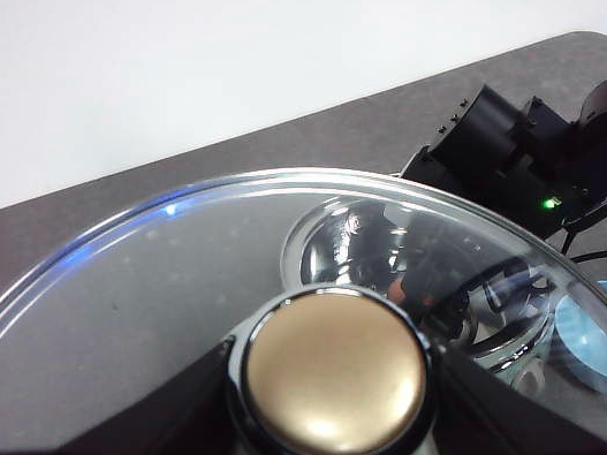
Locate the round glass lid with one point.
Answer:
(128, 303)

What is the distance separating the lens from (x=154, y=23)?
2.496ft

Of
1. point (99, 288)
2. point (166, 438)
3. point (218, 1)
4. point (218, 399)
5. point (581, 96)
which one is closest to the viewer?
point (166, 438)

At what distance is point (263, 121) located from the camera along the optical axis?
93.1cm

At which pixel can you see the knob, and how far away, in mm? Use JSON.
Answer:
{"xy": [335, 373], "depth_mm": 100}

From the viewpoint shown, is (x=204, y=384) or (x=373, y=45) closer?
(x=204, y=384)

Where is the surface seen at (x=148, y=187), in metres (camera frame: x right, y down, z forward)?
(-0.241, -0.062, 0.833)

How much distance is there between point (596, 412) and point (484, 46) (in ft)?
3.23

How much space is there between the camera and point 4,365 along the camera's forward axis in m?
0.16

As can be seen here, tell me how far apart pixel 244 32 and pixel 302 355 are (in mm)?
793

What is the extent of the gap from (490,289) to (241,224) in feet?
0.34

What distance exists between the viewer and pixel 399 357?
10.2cm

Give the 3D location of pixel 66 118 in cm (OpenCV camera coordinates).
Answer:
(-34.2, -15.8, 78.8)

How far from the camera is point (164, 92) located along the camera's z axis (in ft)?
2.71

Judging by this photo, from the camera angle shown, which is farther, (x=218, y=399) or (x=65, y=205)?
(x=65, y=205)

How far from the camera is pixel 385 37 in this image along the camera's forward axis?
92.8 centimetres

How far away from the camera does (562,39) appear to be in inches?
42.07

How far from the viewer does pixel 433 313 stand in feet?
0.72

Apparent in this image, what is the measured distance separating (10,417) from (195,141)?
773 mm
